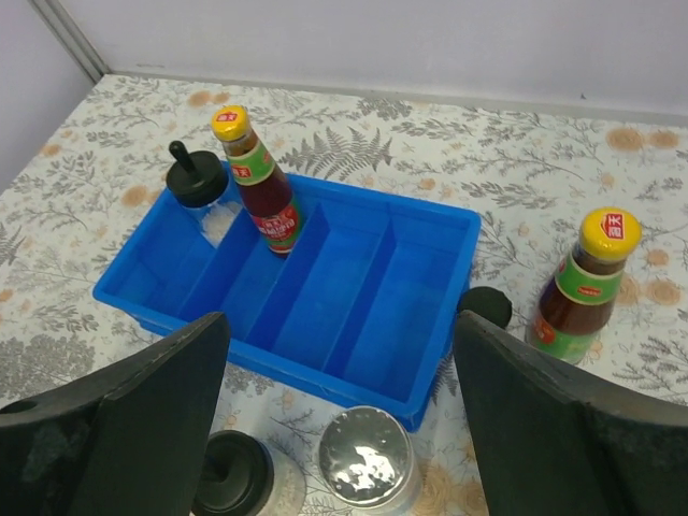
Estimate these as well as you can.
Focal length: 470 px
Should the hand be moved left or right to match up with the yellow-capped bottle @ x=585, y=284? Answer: right
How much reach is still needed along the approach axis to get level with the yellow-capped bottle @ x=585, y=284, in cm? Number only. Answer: 10.5
